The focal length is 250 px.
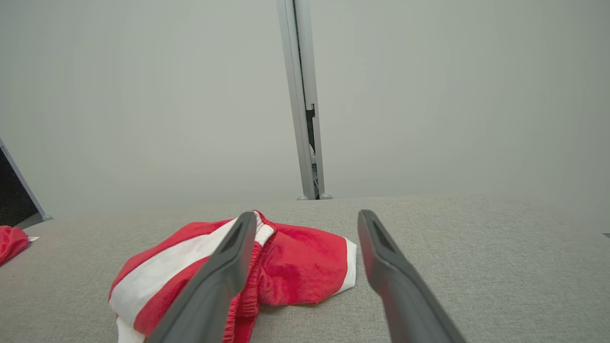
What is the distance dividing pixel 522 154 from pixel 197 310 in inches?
32.86

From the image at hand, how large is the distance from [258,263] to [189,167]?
0.611m

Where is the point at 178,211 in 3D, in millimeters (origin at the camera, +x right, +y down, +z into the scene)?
(-239, 76, 475)

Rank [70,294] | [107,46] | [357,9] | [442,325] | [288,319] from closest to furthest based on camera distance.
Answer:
[442,325], [288,319], [70,294], [357,9], [107,46]

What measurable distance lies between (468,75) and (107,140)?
0.997 metres

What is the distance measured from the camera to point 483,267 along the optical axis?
0.264 meters

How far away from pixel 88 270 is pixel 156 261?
0.742 ft

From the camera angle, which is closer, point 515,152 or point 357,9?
point 357,9

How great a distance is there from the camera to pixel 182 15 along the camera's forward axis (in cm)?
60.6

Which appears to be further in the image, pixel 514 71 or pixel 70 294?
pixel 514 71

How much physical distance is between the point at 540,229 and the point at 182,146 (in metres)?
0.792

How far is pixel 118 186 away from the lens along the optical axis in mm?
799

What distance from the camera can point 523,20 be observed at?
54.2 cm

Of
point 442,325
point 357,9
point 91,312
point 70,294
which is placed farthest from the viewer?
point 357,9

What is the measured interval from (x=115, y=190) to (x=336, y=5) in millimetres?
847

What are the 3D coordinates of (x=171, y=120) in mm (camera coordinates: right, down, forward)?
(-374, -142, 705)

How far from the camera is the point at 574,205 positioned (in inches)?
26.71

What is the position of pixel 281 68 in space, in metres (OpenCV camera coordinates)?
(-0.059, -0.257, 0.637)

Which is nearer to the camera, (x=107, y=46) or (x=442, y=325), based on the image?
(x=442, y=325)

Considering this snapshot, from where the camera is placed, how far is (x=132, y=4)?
60.3 cm

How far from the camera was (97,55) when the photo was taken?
0.651 m

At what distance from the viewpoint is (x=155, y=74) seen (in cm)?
66.1

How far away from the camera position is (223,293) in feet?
0.238
